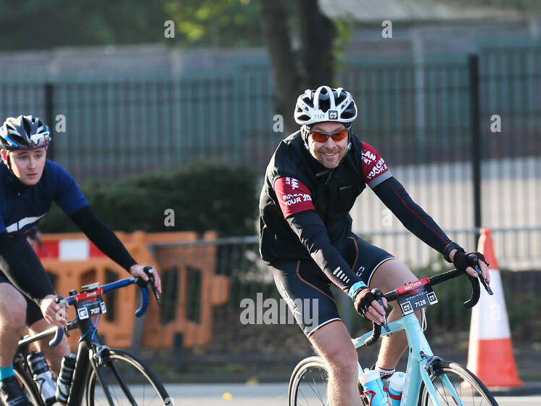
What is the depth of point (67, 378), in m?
14.320
